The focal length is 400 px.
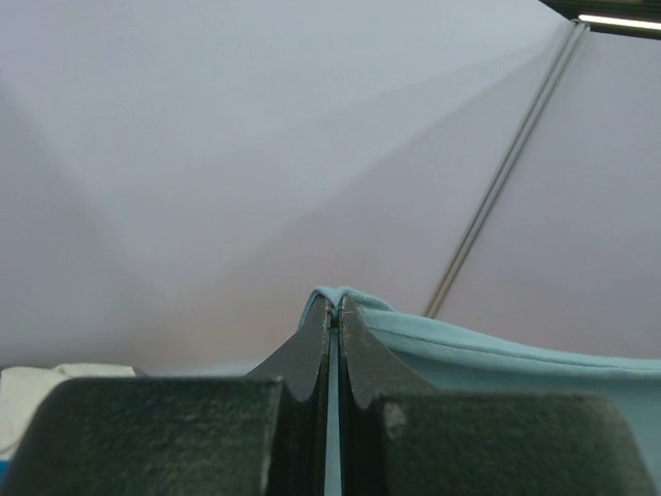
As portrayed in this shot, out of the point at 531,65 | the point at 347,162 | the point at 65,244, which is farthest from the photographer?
the point at 531,65

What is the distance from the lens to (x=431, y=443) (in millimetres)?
30

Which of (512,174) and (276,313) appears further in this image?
(512,174)

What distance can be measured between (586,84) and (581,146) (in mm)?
136

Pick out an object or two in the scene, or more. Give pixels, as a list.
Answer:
- cream-white cloth (62,377)

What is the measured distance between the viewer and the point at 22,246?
60.3 cm

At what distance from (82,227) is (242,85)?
0.34 metres

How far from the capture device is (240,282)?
83.3cm

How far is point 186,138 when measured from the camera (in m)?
0.64

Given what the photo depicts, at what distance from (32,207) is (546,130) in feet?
3.37

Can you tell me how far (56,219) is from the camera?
1.987 feet

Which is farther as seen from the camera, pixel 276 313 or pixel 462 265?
pixel 462 265

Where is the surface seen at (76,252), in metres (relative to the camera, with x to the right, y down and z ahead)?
(-0.422, 0.003, 0.646)

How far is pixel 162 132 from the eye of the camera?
617mm

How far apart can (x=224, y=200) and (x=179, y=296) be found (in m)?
0.21

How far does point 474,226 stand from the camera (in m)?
1.08

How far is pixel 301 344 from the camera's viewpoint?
98mm

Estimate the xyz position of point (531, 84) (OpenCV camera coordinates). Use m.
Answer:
(0.447, -0.384, 0.919)
